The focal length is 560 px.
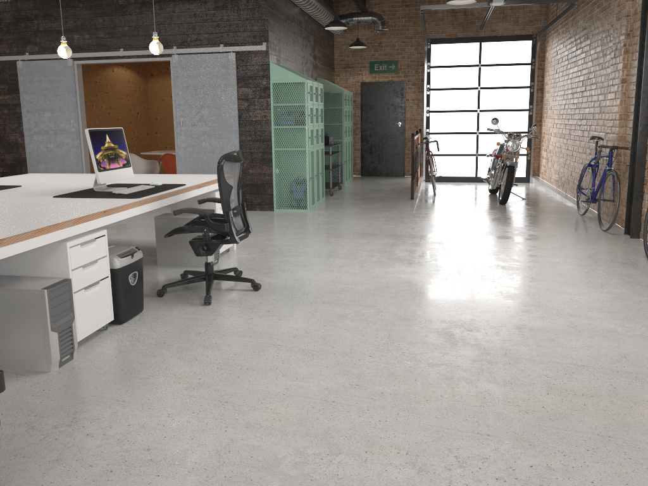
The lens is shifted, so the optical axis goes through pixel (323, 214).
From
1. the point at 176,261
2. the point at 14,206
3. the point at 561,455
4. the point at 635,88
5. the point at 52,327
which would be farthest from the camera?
the point at 635,88

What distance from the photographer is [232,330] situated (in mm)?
3538

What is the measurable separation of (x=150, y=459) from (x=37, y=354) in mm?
1165

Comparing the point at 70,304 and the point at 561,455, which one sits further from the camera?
the point at 70,304

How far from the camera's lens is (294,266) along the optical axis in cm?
504

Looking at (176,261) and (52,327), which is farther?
(176,261)

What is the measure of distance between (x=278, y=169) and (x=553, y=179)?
17.8ft

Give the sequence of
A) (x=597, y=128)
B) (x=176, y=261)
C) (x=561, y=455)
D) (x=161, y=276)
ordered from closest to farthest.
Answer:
1. (x=561, y=455)
2. (x=161, y=276)
3. (x=176, y=261)
4. (x=597, y=128)

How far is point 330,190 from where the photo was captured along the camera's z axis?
9553mm

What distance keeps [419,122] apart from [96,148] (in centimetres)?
917

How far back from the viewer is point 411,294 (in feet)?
13.8

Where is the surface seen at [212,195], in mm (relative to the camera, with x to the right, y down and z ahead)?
(-1034, -174, 5188)

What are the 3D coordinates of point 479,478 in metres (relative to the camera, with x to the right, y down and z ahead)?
(0.57, 0.97, 2.05)

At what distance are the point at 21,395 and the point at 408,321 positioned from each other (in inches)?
87.6

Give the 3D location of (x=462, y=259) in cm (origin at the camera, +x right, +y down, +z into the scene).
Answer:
(128, 42, 519)

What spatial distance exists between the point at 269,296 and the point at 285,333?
30.2 inches

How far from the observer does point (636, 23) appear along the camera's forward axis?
20.4 feet

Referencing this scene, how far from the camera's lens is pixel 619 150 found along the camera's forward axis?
21.7 ft

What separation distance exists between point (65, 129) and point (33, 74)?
0.94 meters

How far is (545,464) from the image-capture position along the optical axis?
2.13 metres

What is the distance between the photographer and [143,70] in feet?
43.7

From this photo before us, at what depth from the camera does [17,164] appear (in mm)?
8801

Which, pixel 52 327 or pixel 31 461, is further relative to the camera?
pixel 52 327
